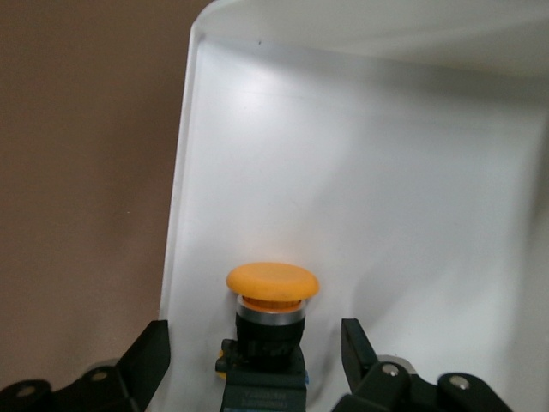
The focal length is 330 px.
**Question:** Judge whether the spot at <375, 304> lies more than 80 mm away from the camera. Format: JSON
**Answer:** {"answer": true}

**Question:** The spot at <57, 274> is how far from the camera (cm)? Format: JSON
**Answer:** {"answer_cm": 36.8}

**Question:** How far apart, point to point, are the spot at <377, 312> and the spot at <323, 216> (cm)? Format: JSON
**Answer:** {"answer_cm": 5.3}

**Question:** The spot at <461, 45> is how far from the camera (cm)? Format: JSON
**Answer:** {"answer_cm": 13.5}

